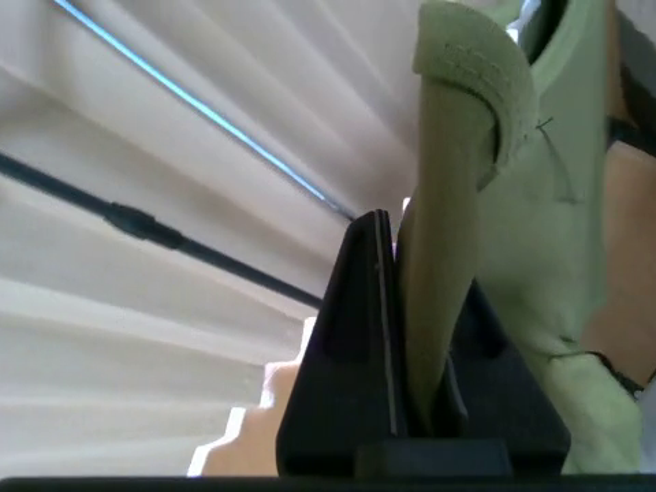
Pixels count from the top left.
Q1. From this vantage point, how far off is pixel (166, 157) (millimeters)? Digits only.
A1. 821

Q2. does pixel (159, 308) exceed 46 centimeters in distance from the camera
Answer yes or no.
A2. yes

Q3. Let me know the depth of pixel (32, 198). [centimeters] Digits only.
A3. 73.3

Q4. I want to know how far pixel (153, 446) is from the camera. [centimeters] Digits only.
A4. 122.9

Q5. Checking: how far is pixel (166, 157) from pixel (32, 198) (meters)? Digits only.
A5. 0.212

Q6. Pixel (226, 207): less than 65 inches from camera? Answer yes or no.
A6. yes

